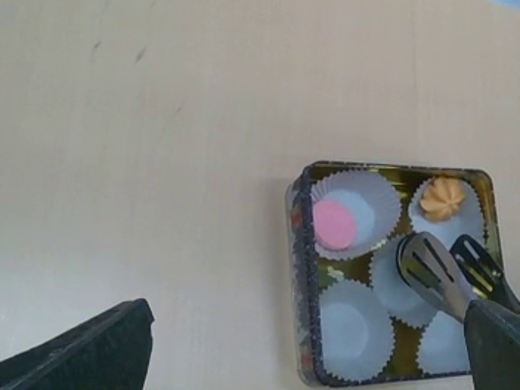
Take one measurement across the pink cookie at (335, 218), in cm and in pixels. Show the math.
Real span ≈ 4.1 cm
Endpoints: (335, 201), (335, 250)
Span in pixels = 250 - 201 = 49 px
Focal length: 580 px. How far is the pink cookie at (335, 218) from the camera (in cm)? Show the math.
Depth = focal length × real span / span in pixels = 580 × 4.1 / 49 = 48.5 cm
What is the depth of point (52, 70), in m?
0.437
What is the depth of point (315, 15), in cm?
53.2
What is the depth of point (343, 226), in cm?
47.1
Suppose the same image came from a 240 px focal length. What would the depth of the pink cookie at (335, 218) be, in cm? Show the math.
Depth = focal length × real span / span in pixels = 240 × 4.1 / 49 = 20.1 cm
